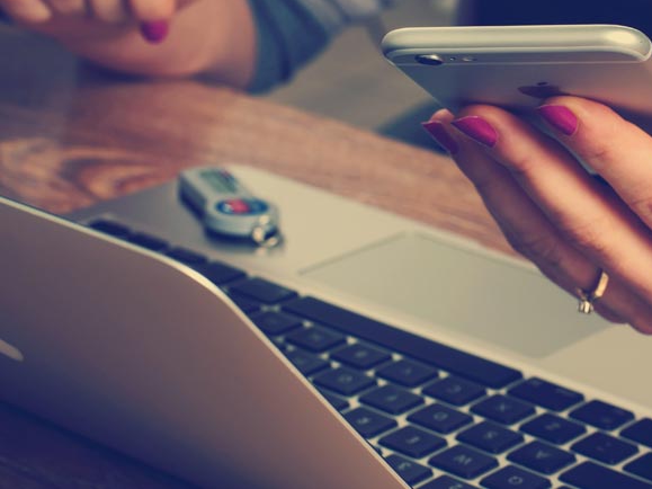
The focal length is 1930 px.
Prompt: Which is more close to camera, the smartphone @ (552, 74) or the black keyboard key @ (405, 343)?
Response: The smartphone, I think.

